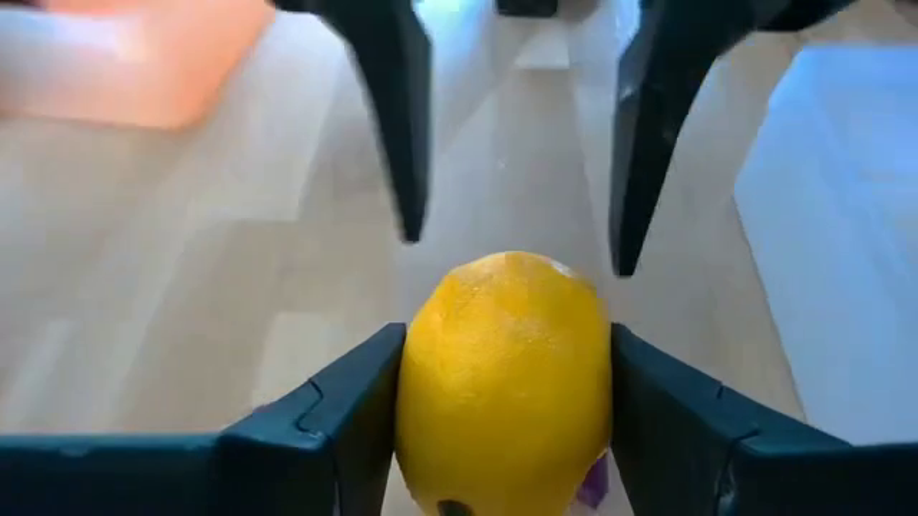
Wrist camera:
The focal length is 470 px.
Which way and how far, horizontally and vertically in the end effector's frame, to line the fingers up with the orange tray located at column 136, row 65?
left: 168 mm, then up: 69 mm

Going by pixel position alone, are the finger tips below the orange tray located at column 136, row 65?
yes

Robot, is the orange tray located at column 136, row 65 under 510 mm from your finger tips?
yes

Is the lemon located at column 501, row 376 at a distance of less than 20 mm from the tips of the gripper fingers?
no

